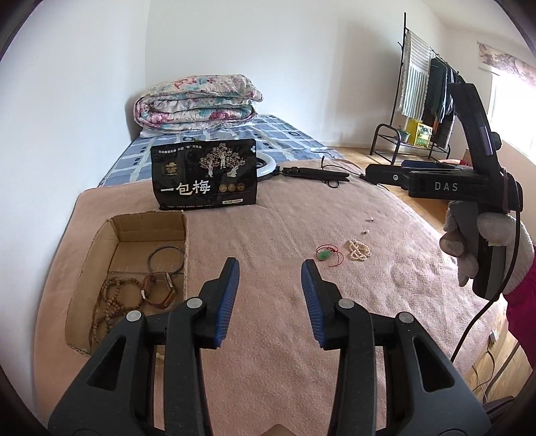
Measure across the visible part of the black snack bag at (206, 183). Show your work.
True size ≈ 14.7 cm
Edge pixels: (203, 140), (208, 208)
Apparent size = √((208 − 203)² + (208 − 140)²) = 68 px
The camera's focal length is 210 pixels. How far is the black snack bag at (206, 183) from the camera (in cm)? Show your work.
Depth = focal length × true size / apparent size = 210 × 14.7 / 68 = 45.4 cm
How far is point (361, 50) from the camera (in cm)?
143.2
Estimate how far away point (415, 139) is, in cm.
171.0
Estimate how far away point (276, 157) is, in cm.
76.7
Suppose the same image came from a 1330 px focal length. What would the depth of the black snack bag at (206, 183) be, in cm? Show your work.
Depth = focal length × true size / apparent size = 1330 × 14.7 / 68 = 287.5 cm
